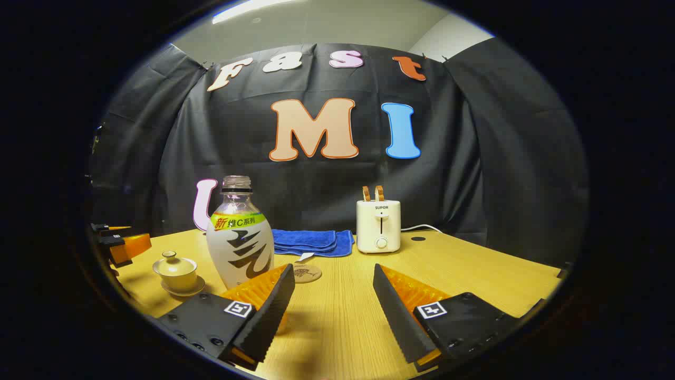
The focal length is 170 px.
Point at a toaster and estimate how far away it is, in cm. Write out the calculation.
Location: (378, 225)
Endpoints: (356, 226), (400, 226)
Span in the image = 400 - 356 = 44 px
True span ≈ 11.6 cm
Distance = focal length × true span / span in the image = 170 × 11.6 / 44 = 44.8 cm
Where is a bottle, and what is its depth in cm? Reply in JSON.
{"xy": [240, 238], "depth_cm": 12.0}
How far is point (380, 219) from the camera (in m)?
0.412
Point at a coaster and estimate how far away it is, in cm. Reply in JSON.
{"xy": [307, 272], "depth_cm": 31.7}
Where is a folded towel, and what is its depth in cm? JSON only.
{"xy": [311, 242], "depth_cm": 48.5}
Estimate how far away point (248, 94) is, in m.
0.599
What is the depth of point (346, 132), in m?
0.613
